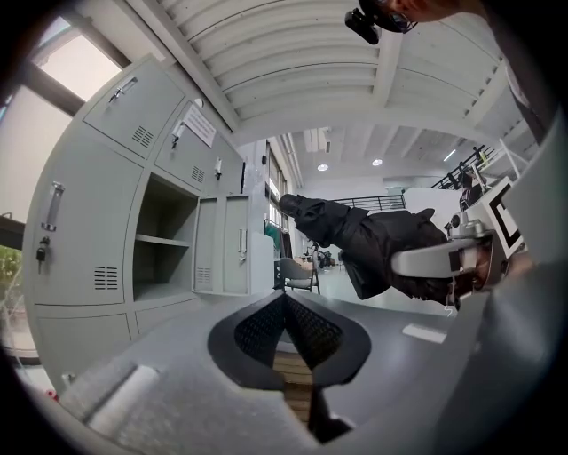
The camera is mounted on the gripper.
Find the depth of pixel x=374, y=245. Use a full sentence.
The distance from the camera to pixel x=374, y=245 comes out to 0.13 m.
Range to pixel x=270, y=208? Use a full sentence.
From the lens, pixel x=270, y=208 is about 3.64 m away.
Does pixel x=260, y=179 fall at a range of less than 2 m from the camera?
yep
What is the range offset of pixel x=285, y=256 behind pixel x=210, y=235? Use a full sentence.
Pixel x=285, y=256 is more remote from the camera than pixel x=210, y=235 by 2.06 m.
